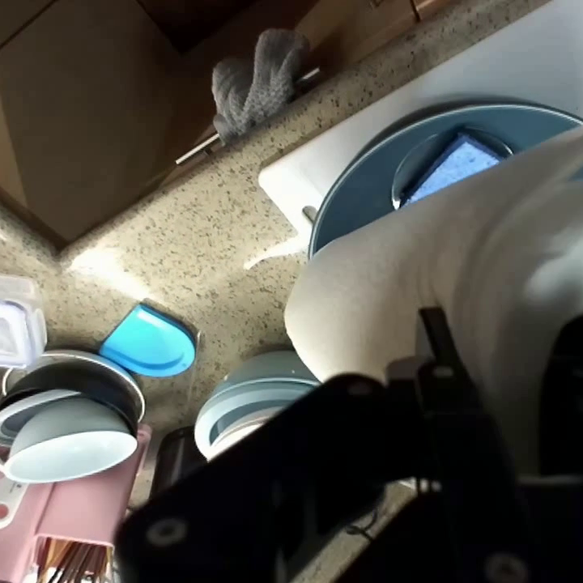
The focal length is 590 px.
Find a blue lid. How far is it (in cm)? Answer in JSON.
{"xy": [149, 345], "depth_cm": 76.2}
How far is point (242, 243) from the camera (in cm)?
66.9
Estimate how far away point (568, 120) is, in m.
0.440
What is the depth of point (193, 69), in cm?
115.2
